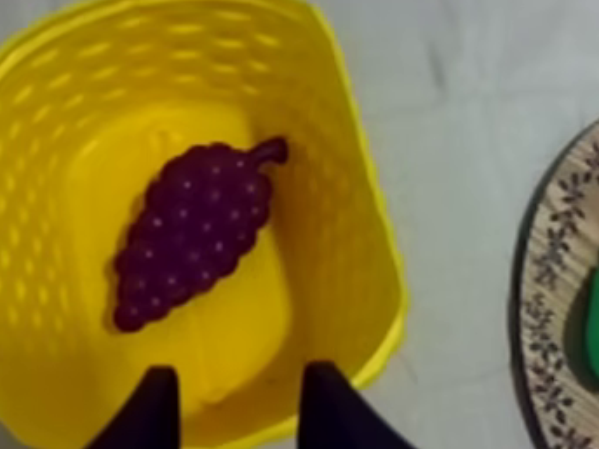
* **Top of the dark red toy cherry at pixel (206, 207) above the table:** 5.1 centimeters
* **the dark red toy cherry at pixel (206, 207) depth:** 36.3 centimeters
